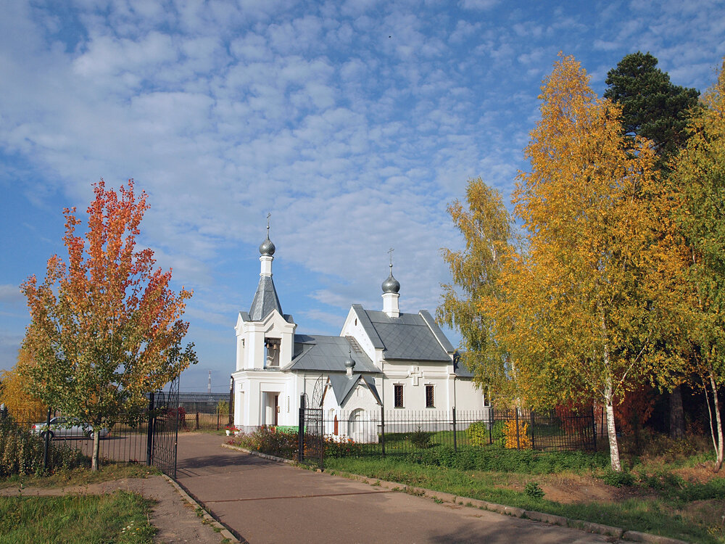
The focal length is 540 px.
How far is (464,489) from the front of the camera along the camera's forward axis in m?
11.9

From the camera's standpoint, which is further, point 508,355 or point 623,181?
point 508,355

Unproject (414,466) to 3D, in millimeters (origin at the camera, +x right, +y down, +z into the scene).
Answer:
(1499, 5629, 15625)

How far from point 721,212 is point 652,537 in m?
9.85

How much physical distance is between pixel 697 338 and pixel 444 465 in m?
7.72

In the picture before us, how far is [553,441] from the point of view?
18.9 m

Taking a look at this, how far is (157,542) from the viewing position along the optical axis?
24.2 ft

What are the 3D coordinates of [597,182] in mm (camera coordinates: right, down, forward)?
(6534, -2495, 15055)

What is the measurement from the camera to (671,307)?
13867 millimetres

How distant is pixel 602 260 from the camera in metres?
14.9

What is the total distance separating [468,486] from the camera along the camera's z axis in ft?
40.8

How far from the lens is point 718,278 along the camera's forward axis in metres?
13.8

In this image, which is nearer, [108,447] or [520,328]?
[520,328]

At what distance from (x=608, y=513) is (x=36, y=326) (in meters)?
13.2

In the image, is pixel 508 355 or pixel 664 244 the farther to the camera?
pixel 508 355

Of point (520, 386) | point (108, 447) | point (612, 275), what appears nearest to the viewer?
point (612, 275)

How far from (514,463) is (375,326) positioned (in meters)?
20.7

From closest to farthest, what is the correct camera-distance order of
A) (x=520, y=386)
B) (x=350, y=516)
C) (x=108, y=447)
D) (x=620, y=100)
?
(x=350, y=516), (x=520, y=386), (x=620, y=100), (x=108, y=447)

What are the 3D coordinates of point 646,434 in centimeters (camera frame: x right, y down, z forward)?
(940, 539, 1789)

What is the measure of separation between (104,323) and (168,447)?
4334 mm

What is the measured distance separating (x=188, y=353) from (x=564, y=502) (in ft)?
33.5

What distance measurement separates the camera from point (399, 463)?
1644 centimetres

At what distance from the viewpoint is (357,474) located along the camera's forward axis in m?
14.6
